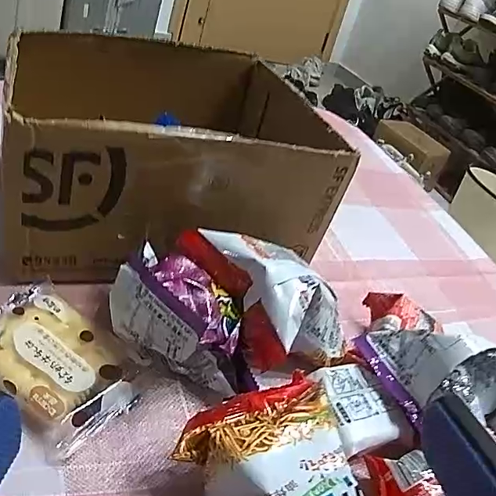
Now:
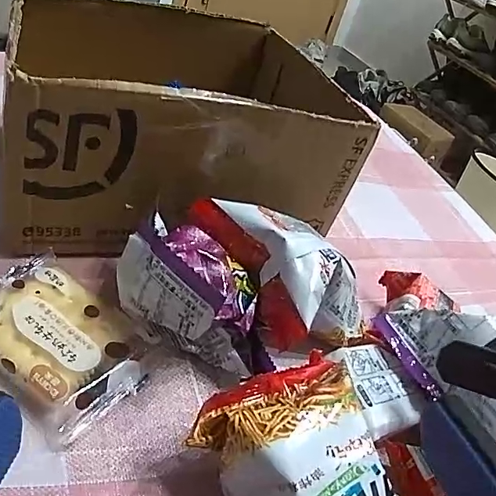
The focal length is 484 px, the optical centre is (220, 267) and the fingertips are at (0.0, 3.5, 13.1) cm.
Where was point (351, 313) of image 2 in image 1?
[333, 334]
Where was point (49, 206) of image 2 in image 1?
[46, 237]
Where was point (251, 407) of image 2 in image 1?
[232, 424]
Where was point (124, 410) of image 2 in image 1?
[118, 427]
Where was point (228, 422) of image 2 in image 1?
[210, 437]
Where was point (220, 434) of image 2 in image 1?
[203, 449]
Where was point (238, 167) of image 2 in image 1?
[224, 197]
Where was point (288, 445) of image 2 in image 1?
[265, 459]
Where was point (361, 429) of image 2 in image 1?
[334, 444]
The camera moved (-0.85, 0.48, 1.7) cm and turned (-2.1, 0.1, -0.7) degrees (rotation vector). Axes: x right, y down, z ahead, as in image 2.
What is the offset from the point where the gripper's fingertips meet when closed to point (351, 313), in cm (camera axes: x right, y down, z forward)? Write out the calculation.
In image 1: (333, 334)
Lens distortion: too large to triangulate
Depth ≈ 26.4 cm
Right of the camera ≈ 7.4 cm
Down from the camera ≈ 2.6 cm
From the fingertips = (right, down, depth) - fingertips = (7.4, 2.6, 26.4) - (0.0, 3.5, 13.1) = (7.4, -0.9, 13.3) cm
Would the fingertips close on that exact spot? no
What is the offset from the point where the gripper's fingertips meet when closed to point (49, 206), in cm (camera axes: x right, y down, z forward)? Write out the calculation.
In image 1: (46, 237)
Lens distortion: too large to triangulate
Depth ≈ 25.9 cm
Right of the camera ≈ -9.6 cm
Down from the camera ≈ -3.4 cm
From the fingertips = (right, down, depth) - fingertips = (-9.6, -3.4, 25.9) - (0.0, 3.5, 13.1) = (-9.6, -6.9, 12.8) cm
Would the fingertips close on that exact spot? no
